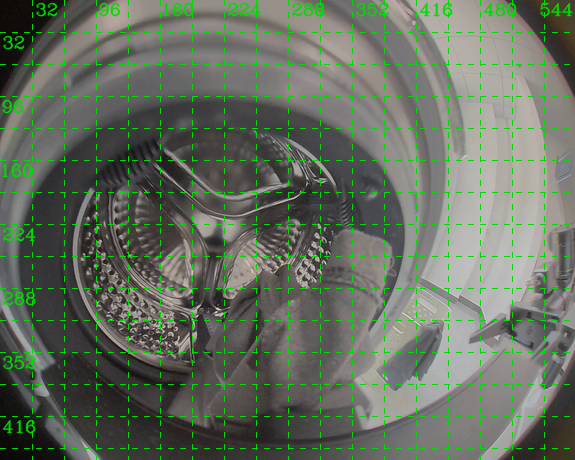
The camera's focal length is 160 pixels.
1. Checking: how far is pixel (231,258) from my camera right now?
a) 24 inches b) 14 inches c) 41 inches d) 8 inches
b
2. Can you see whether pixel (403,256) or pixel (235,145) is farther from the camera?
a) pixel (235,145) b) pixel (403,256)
a
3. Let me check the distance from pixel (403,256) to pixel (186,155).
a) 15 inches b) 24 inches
a
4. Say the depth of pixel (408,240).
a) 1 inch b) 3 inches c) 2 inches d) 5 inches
d
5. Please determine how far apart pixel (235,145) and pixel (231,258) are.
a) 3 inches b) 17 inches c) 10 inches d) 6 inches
c
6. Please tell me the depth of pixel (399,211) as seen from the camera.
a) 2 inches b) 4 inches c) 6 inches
b
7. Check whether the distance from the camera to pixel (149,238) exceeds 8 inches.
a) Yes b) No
a
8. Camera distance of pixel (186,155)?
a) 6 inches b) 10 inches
b
